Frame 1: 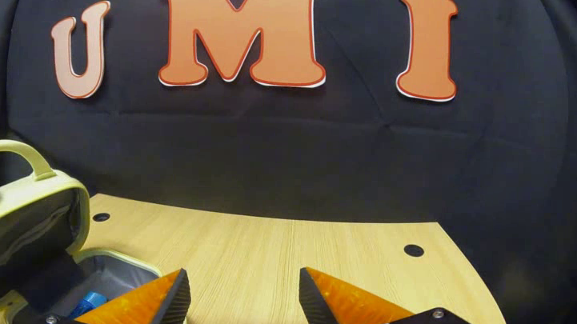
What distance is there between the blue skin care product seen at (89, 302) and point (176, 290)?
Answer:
The blue skin care product seen at (89, 302) and point (176, 290) sit about 33.7 centimeters from each other.
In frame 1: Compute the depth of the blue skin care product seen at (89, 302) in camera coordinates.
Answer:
The blue skin care product seen at (89, 302) appears at a camera distance of 25.5 centimeters.
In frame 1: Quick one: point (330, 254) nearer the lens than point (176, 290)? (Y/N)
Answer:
N
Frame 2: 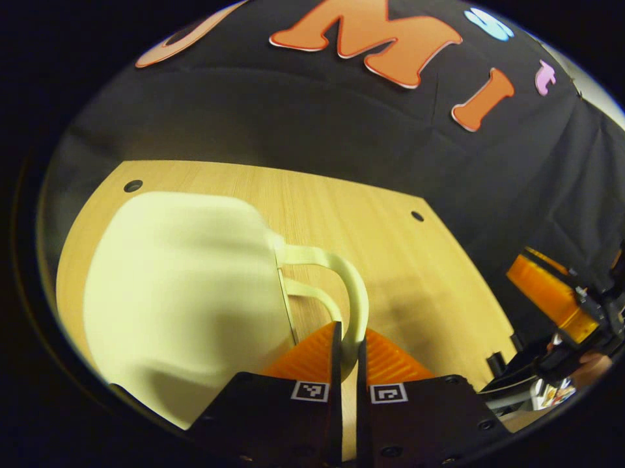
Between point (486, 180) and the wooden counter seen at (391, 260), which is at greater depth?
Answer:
Between point (486, 180) and the wooden counter seen at (391, 260), the more distant from the lens is point (486, 180).
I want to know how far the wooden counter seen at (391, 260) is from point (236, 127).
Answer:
The wooden counter seen at (391, 260) and point (236, 127) are 55.5 centimeters apart.
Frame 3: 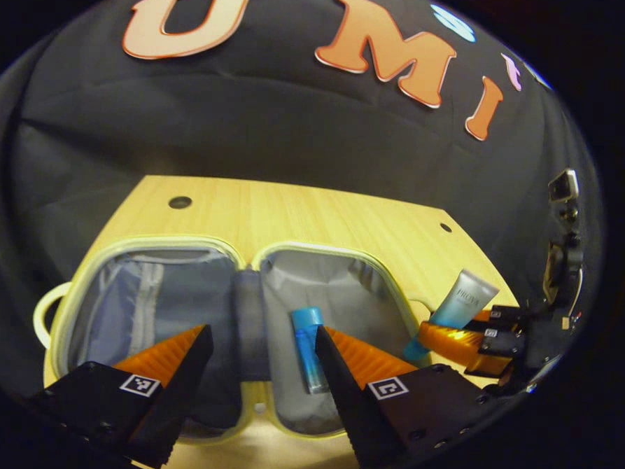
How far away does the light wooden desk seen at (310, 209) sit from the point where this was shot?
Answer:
The light wooden desk seen at (310, 209) lies at roughly 60.1 centimeters from the camera.
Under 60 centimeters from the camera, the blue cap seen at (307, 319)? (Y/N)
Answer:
Y
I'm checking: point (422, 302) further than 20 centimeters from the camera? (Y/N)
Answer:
Y
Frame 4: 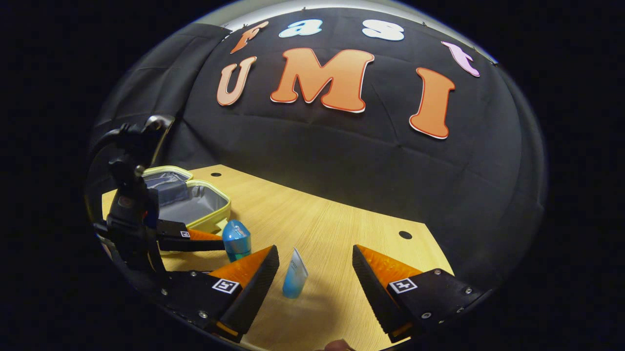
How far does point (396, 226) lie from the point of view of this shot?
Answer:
In camera coordinates, point (396, 226) has a depth of 50.3 centimeters.
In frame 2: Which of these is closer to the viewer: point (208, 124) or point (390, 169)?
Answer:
Between point (208, 124) and point (390, 169), the one closer to the camera is point (208, 124).
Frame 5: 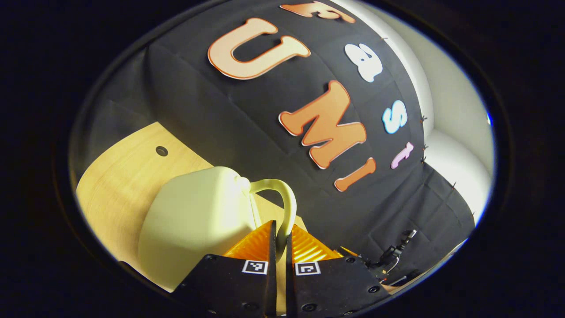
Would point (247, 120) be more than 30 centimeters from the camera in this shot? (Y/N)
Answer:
Y
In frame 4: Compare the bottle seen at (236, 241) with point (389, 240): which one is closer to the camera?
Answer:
Comparing the bottle seen at (236, 241) and point (389, 240), the smaller distance from the camera belongs to the bottle seen at (236, 241).
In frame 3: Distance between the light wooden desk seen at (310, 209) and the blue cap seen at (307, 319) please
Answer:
Taking depth into account, the light wooden desk seen at (310, 209) and the blue cap seen at (307, 319) are 37.0 centimeters apart.
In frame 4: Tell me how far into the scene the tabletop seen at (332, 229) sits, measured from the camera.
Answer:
The tabletop seen at (332, 229) has a depth from the camera of 43.8 centimeters.
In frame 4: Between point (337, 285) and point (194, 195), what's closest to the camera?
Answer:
Of point (337, 285) and point (194, 195), the shallower in depth is point (337, 285).
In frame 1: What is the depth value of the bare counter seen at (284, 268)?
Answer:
Judging by eye, the bare counter seen at (284, 268) is 49.0 centimeters from the camera.
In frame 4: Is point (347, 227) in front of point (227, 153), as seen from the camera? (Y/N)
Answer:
Y
